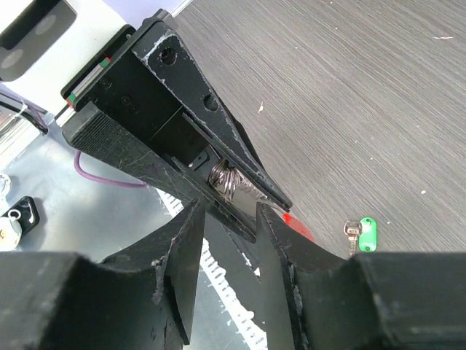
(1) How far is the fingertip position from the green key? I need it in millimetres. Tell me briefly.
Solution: 313 mm away.
